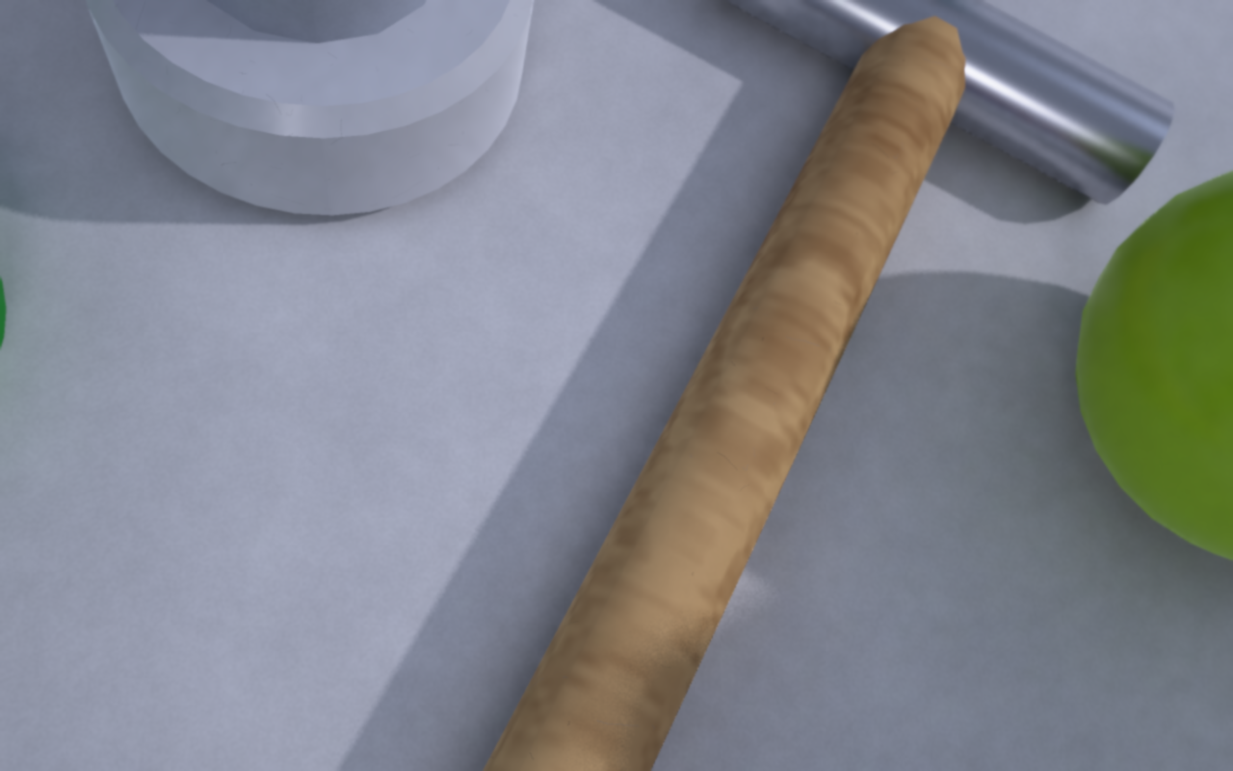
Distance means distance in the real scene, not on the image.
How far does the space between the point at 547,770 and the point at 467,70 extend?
125 mm

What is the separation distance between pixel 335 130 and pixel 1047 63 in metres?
0.156

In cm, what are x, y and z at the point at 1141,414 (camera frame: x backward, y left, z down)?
(-19.5, -9.5, 0.5)

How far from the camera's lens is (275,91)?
191 mm

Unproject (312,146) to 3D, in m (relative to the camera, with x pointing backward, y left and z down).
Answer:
(-0.196, 0.055, -0.044)

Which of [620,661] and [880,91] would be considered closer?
[620,661]

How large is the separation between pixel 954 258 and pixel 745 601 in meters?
0.097

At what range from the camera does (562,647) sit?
17.9cm

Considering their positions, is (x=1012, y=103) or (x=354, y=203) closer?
(x=354, y=203)

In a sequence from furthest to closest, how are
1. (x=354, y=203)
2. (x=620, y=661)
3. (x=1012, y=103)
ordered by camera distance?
(x=1012, y=103) → (x=354, y=203) → (x=620, y=661)

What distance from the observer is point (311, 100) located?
19.2 cm

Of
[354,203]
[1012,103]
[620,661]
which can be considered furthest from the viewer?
[1012,103]

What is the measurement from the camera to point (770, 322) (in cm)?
20.4

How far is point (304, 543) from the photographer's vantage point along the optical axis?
0.647 ft

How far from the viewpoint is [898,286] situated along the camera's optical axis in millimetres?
242

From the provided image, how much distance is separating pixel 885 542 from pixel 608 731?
0.254 ft

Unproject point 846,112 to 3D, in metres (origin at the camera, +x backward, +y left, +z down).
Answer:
(-0.232, -0.050, -0.059)

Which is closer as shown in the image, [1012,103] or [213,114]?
[213,114]

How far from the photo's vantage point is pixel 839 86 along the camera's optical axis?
26.1 cm

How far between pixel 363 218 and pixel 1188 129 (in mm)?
209

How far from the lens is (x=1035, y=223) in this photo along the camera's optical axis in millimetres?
256

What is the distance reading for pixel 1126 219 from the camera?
0.262 m

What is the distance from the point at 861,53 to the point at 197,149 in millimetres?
146
